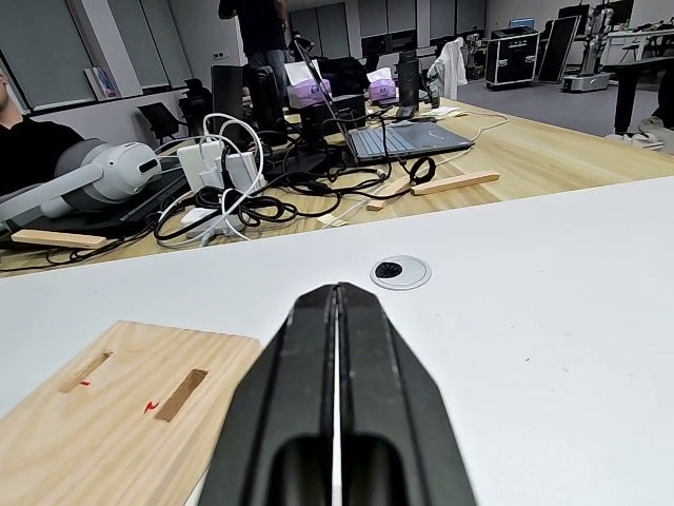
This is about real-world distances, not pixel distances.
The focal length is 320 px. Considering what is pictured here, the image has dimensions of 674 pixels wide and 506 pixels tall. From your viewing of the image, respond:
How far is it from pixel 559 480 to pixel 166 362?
23.2 cm

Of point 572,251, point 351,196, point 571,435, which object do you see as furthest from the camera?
point 351,196

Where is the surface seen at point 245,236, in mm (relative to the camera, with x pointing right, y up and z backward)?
(-131, 50, -458)

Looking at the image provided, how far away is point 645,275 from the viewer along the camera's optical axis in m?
0.254

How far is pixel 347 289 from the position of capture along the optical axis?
9.0 cm

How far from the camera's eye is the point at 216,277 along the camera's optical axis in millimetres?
350

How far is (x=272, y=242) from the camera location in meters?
0.402

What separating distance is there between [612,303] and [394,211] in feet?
0.891

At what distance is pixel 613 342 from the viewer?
0.684 feet

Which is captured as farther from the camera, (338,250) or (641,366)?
(338,250)

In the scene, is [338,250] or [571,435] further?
[338,250]

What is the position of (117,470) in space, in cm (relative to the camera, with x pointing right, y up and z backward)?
(-10.8, -9.8, -15.7)

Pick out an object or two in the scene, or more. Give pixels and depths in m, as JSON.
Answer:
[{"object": "board", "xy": [117, 411], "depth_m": 0.186}]

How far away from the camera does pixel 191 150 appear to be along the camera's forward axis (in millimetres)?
527

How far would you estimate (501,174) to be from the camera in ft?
1.647

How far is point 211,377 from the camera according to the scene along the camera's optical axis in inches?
7.81

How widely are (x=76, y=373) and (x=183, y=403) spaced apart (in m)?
0.096

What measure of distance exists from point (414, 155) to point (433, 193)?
8.16 inches
